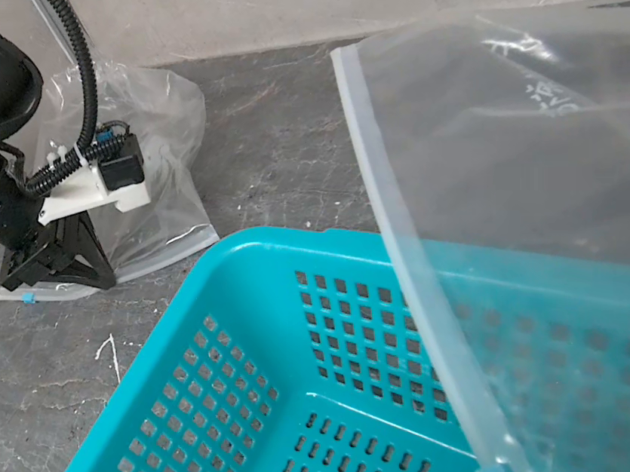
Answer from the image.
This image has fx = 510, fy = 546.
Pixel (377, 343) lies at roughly 28 centimeters from the camera.
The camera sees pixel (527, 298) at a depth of 22 centimeters.
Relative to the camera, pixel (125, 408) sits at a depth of 23 centimeters.
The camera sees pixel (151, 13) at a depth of 69 centimeters.
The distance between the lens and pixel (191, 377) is 26 centimeters.
